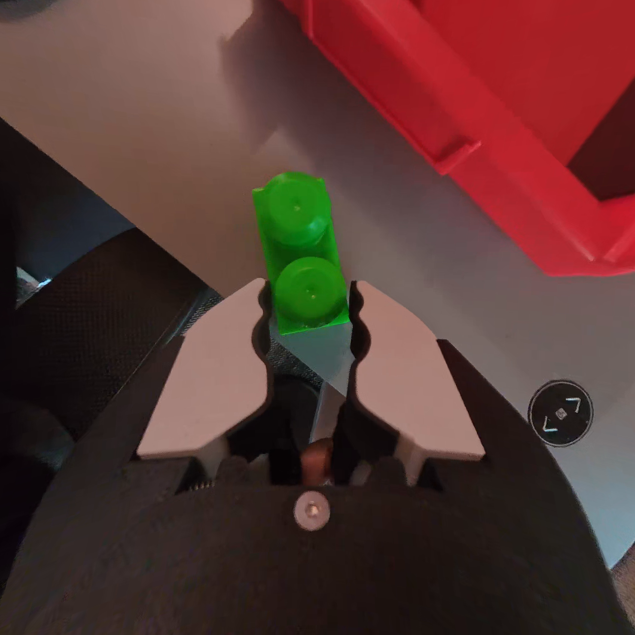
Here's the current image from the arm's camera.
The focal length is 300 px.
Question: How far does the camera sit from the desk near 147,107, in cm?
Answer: 13.5 centimetres

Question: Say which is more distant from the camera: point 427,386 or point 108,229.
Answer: point 108,229

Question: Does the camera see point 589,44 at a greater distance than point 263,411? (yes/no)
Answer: yes

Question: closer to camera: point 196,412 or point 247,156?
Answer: point 196,412

